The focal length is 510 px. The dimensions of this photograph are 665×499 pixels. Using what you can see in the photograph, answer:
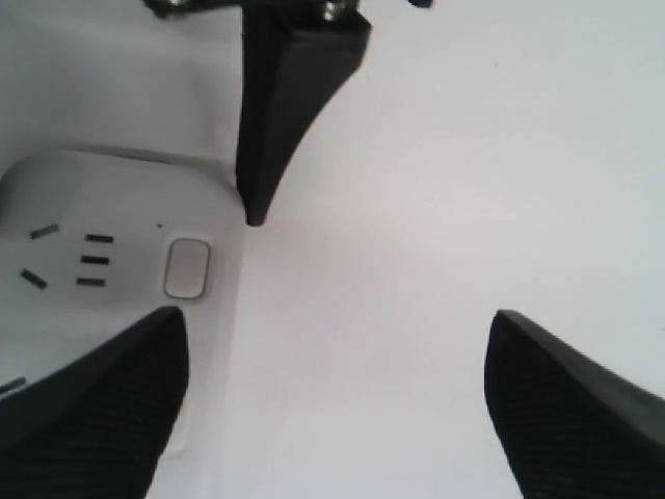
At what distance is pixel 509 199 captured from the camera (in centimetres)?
21.7

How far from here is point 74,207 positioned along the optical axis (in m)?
0.148

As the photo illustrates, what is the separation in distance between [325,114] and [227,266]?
7.9 cm

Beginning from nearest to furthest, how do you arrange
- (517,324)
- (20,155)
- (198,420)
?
1. (517,324)
2. (198,420)
3. (20,155)

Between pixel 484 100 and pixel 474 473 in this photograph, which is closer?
pixel 474 473

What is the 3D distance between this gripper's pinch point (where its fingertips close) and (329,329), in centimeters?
6.5

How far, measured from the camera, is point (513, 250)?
21.2cm

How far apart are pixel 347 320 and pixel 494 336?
0.088 m

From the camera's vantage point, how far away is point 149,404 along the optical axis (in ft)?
0.282

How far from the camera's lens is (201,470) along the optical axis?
142 mm

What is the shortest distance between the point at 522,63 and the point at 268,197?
0.481ft

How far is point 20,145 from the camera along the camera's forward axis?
6.74 inches

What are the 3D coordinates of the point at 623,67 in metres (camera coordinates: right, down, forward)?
(0.142, -0.079, 0.252)

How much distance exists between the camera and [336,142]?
0.662 ft

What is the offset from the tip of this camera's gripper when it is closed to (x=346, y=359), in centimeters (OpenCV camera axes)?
(0.4, 1.3, 6.4)

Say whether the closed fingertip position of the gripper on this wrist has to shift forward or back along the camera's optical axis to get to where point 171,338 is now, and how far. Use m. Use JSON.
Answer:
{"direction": "back", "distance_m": 0.021}

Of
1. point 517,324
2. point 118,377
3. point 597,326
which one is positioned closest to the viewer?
point 118,377

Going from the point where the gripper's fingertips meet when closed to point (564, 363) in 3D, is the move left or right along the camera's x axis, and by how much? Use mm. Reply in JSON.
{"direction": "right", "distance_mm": 39}

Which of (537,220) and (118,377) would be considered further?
(537,220)

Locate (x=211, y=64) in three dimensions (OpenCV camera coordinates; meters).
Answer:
(-0.046, -0.062, 0.196)

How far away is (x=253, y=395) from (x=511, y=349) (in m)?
0.102

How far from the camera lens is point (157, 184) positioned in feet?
0.512

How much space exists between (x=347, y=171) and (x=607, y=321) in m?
0.126

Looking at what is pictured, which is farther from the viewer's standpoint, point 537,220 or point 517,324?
point 537,220

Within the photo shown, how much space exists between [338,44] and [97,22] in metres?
0.112

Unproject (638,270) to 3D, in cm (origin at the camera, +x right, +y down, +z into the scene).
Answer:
(13.4, 1.9, 22.6)

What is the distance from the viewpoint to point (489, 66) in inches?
9.07
